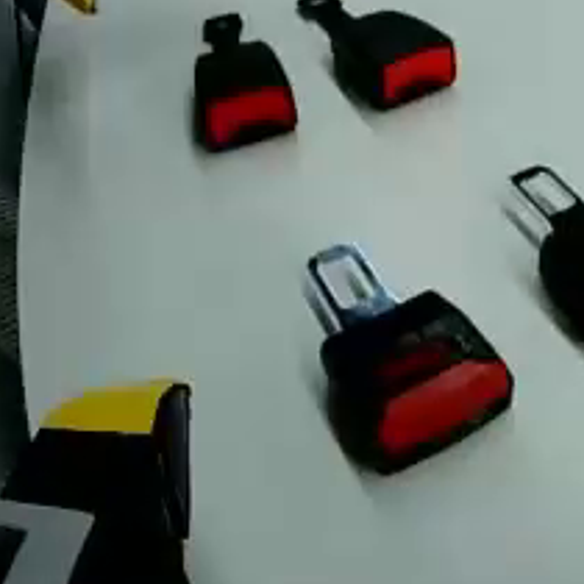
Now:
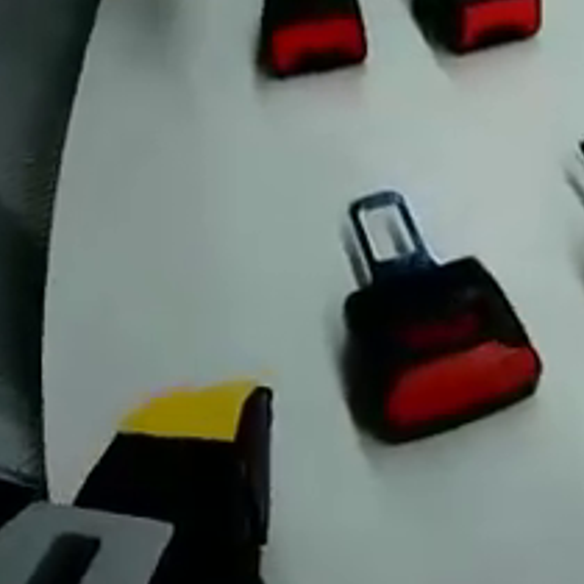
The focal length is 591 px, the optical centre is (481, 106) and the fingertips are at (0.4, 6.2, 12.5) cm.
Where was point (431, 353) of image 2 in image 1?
[410, 383]
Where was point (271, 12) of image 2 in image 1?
[201, 90]
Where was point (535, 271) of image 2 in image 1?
[489, 296]
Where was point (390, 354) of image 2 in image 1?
[371, 390]
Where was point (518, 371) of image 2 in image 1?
[494, 387]
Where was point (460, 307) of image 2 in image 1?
[429, 337]
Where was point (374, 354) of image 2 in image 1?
[355, 392]
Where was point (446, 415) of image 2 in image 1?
[433, 438]
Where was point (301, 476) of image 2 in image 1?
[305, 512]
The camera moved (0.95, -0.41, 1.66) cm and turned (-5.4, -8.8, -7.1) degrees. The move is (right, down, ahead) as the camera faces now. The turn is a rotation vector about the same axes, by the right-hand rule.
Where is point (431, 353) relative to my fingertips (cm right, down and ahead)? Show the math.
Same point in image 1: (410, 383)
Lens distortion: too large to triangulate
Estimated depth ≈ 15.6 cm
Right of the camera ≈ -1.4 cm
Down from the camera ≈ 7.0 cm
From the fingertips = (right, down, depth) - fingertips = (-1.4, 7.0, 15.6) - (0.4, 6.2, 12.5) = (-1.8, 0.8, 3.1) cm
If I closed now, would that point be between the fingertips? no
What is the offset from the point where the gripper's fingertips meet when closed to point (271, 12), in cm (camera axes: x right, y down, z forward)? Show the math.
Same point in image 1: (201, 90)
Lens distortion: too large to triangulate
Estimated depth ≈ 27.3 cm
Right of the camera ≈ -10.3 cm
Down from the camera ≈ -4.6 cm
From the fingertips = (right, down, depth) - fingertips = (-10.3, -4.6, 27.3) - (0.4, 6.2, 12.5) = (-10.7, -10.8, 14.8) cm
If I closed now, would that point be between the fingertips? no
